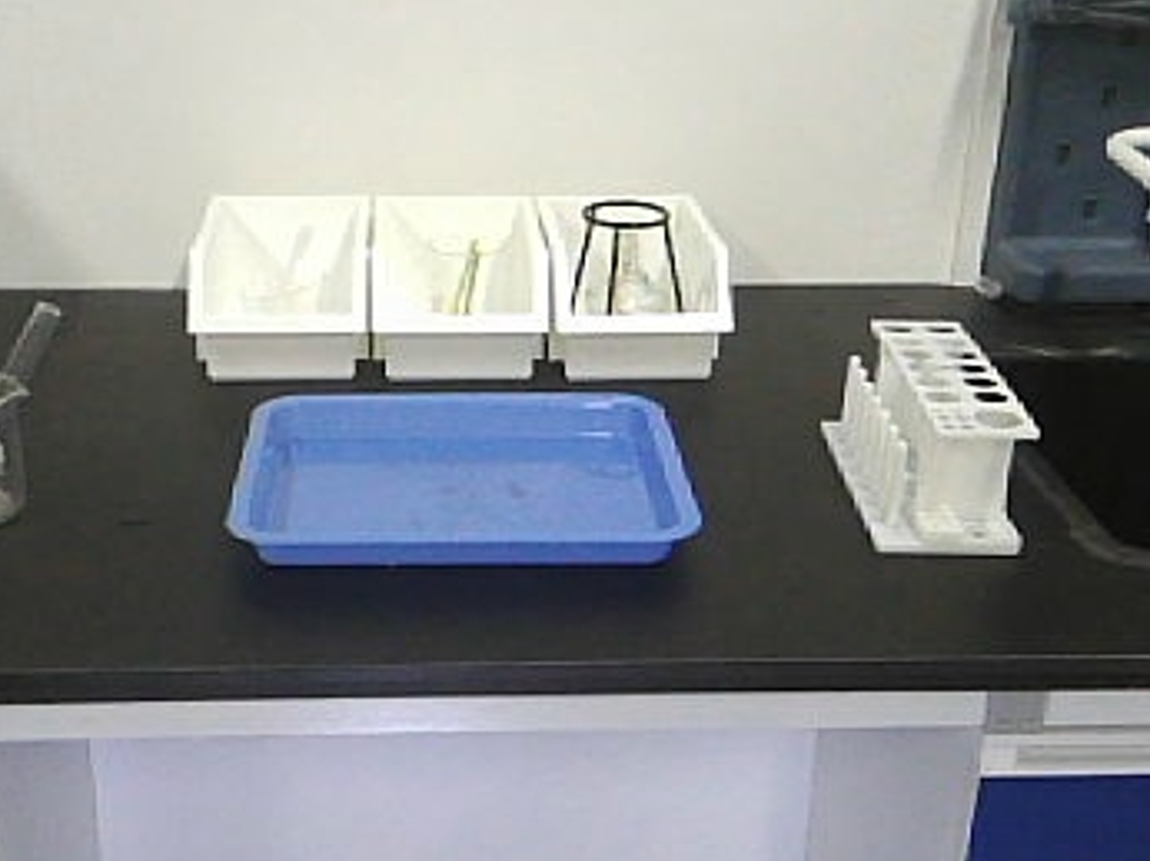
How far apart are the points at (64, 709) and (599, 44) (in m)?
0.888
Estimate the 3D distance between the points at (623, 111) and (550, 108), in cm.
7.2
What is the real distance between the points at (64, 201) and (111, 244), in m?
0.062
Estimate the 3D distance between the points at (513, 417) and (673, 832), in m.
0.454
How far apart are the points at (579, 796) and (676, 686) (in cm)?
48.8
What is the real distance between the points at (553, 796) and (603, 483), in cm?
37.2
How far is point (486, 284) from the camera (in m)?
1.564
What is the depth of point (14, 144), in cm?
162.6
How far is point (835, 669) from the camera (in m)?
1.028
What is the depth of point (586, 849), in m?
1.534
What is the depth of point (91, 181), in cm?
163.3
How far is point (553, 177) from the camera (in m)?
1.639
